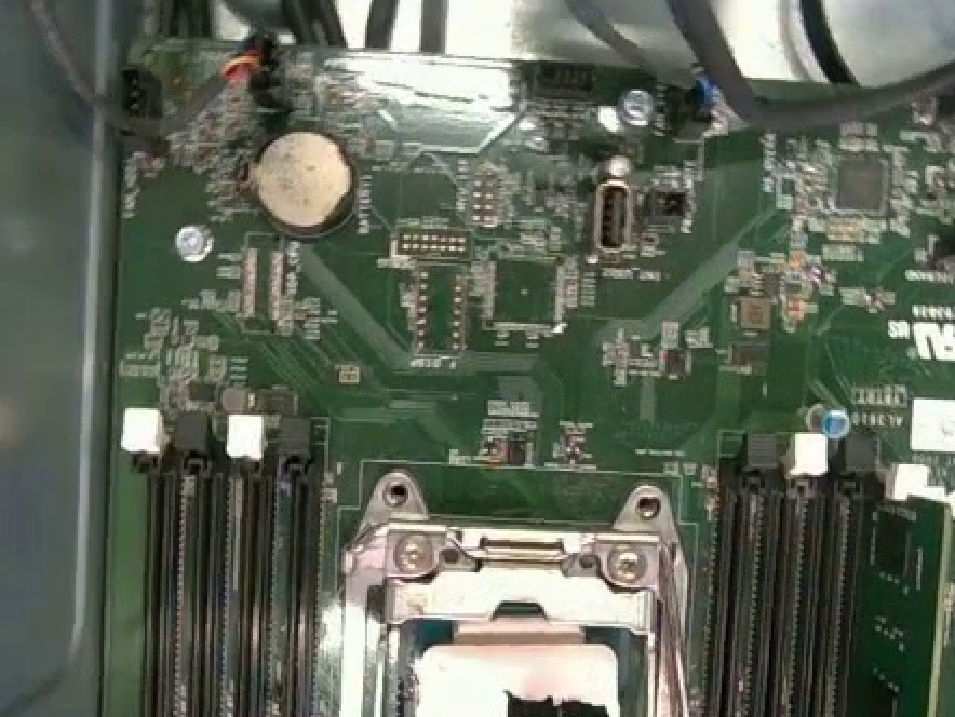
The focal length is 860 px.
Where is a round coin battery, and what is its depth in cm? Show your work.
Pixel: (305, 180)
Opposite edges: (265, 143), (343, 220)
Apparent size = √((343 − 265)² + (220 − 143)²) = 110 px
True size ≈ 2.3 cm
Depth = focal length × true size / apparent size = 860 × 2.3 / 110 = 18.0 cm
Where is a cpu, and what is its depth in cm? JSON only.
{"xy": [463, 711], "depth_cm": 18.1}
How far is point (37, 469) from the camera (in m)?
0.163
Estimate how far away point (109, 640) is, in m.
0.190
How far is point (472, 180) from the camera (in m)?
0.191
